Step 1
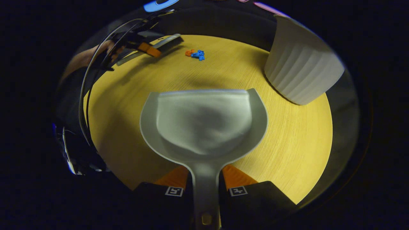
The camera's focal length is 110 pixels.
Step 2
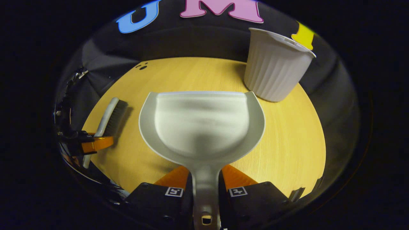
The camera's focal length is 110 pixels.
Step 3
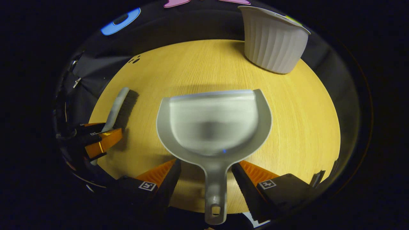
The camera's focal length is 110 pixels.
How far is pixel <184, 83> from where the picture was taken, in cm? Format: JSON {"estimate_cm": 24.4}
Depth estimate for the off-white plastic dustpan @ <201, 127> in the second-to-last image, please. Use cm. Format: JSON {"estimate_cm": 15.7}
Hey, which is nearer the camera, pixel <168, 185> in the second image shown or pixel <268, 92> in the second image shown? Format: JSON {"estimate": "pixel <168, 185> in the second image shown"}
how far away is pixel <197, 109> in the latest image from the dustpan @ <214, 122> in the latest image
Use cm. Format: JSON {"estimate_cm": 4.4}
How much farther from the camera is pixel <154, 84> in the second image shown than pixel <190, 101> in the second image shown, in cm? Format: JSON {"estimate_cm": 13.2}
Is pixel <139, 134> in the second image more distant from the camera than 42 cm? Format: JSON {"estimate": false}
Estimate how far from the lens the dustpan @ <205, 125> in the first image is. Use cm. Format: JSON {"estimate_cm": 16.3}
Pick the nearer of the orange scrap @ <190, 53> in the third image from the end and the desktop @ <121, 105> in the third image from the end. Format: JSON {"estimate": "desktop"}
